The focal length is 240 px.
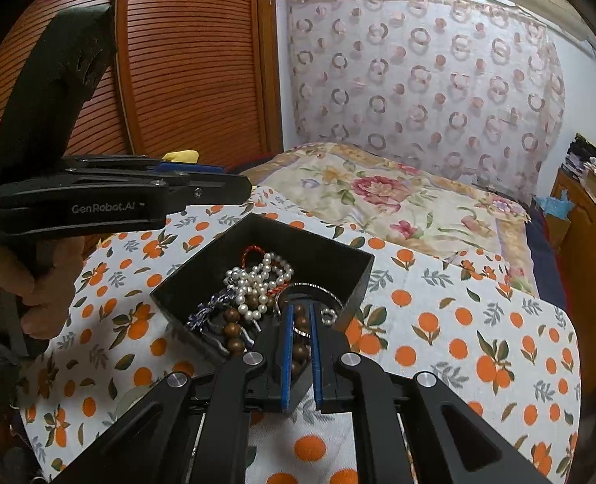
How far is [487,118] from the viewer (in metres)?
1.209

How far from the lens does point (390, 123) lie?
167.8 cm

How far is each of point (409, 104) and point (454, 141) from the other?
0.442 metres

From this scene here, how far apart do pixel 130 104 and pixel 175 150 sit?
0.278 m

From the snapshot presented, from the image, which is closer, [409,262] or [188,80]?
[409,262]

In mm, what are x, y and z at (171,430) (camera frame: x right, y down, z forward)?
(-34, 50, 44)

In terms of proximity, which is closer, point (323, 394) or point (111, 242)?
point (323, 394)

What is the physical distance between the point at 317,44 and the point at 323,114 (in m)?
0.662

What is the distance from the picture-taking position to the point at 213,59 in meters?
0.776

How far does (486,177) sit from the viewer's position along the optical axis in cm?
144.7

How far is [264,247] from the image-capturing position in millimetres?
248

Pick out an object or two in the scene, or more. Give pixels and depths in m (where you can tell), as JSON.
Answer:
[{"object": "wooden slatted door", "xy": [192, 71], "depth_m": 0.720}, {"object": "white pearl necklace", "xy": [258, 280]}, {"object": "black open box", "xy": [333, 257], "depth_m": 0.202}, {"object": "silver bangle", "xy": [323, 290]}]

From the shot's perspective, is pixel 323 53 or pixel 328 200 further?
pixel 323 53

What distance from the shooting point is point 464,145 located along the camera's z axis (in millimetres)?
1437

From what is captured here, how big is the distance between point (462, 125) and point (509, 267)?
147.1 cm

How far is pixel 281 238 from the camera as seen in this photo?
0.228 metres

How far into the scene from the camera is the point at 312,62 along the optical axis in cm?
166.5

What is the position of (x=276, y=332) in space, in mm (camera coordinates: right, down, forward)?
(-9, 38, 99)
